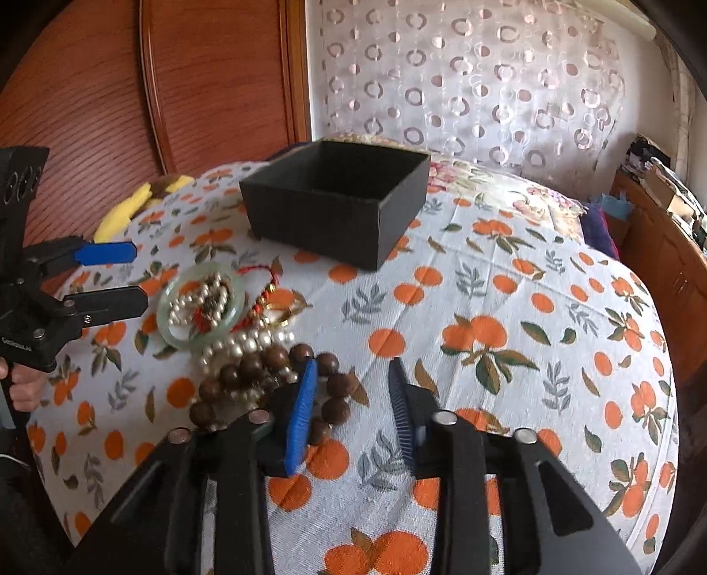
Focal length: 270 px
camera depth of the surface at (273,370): 13.0 cm
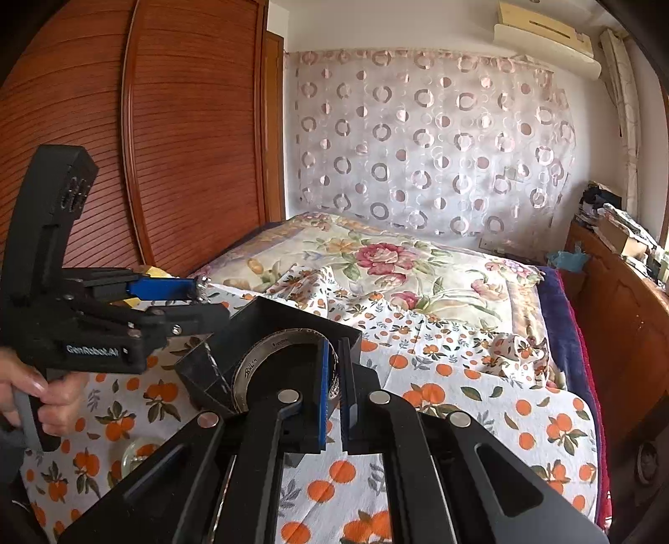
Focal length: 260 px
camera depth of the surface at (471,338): 65.2 cm
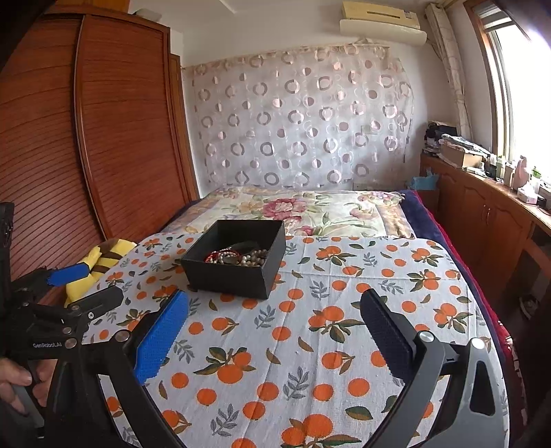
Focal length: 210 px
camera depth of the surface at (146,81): 84.0 cm
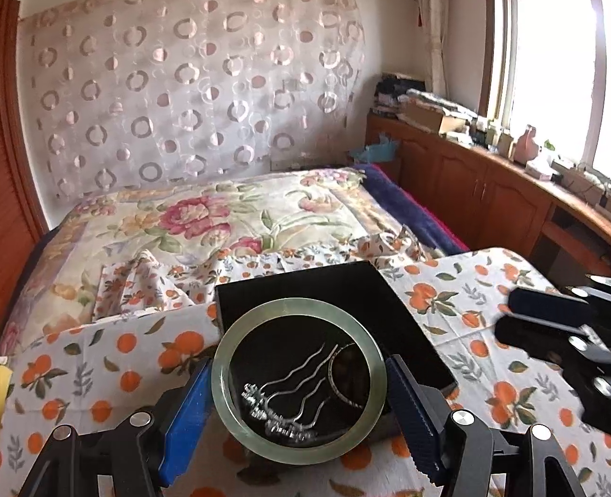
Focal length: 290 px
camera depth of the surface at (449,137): 143.8 cm
